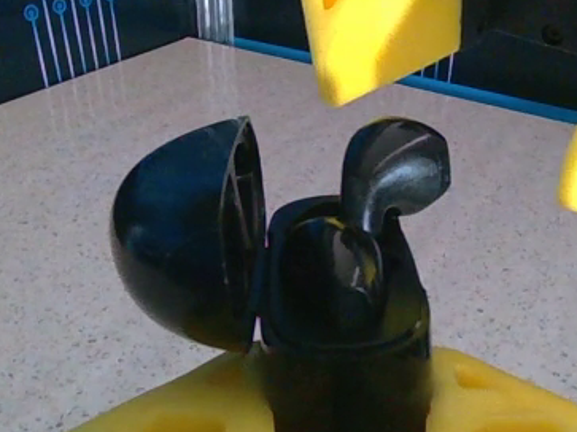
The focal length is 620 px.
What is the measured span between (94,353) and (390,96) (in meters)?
0.454

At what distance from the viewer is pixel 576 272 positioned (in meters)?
0.426

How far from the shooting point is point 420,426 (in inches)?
2.80

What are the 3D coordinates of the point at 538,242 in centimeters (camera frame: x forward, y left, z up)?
(45.6, -18.9, -2.0)

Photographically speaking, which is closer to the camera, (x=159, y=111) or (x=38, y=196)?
(x=38, y=196)

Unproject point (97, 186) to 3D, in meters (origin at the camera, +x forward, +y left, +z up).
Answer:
(0.536, 0.160, 0.026)

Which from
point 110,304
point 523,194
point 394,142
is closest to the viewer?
point 394,142

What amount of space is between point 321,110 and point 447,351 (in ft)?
1.962

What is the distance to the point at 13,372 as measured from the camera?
1.195ft

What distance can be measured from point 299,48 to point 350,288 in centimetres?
84.0

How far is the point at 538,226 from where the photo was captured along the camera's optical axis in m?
0.475

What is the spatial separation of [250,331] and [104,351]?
1.076 ft

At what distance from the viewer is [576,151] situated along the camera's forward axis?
0.084 meters

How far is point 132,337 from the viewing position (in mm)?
385

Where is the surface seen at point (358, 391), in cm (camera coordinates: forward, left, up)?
(6.6, -0.7, -1.8)

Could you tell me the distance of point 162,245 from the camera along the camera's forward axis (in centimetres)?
6.6

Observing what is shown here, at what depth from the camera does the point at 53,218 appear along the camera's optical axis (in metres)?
0.495

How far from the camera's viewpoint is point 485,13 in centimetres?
16.3

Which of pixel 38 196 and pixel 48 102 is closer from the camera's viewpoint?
pixel 38 196

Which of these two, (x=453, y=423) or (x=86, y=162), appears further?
(x=86, y=162)

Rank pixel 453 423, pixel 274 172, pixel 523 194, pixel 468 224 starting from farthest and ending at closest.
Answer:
pixel 274 172 → pixel 523 194 → pixel 468 224 → pixel 453 423

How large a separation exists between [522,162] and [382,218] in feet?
1.710
